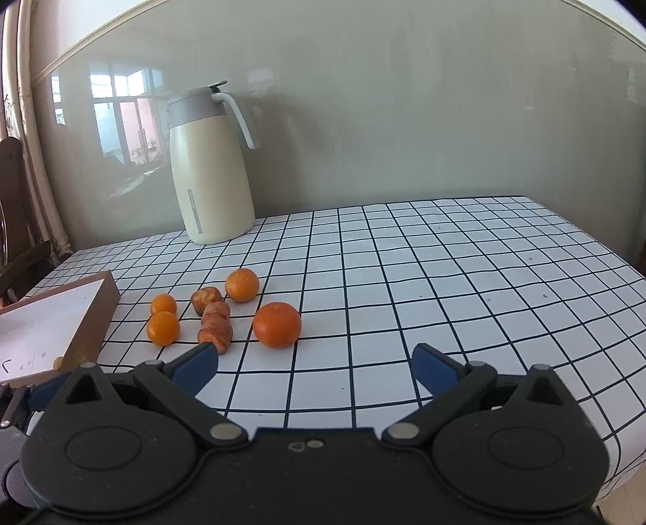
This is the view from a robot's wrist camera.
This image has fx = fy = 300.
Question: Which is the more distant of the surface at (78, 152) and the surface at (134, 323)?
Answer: That would be the surface at (78, 152).

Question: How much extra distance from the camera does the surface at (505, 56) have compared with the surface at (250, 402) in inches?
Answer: Estimated 7.8 in.

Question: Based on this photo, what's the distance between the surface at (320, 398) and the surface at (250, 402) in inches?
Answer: They're about 2.1 in apart.

